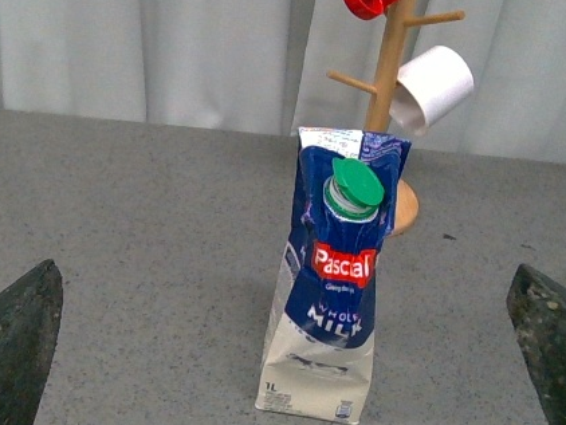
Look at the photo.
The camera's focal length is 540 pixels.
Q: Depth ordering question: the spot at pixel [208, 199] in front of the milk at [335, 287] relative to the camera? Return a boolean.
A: False
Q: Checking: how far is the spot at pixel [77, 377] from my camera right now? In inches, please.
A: Close to 15.4 inches.
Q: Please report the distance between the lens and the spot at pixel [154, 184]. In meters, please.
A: Close to 0.602 meters.
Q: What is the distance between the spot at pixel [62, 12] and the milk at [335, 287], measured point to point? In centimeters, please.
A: Straight line: 53.5 centimeters.
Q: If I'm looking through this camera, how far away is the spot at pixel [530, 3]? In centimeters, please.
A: The spot at pixel [530, 3] sits about 62.4 centimeters away.
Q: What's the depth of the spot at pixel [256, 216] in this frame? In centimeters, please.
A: It's about 57.5 centimeters away.
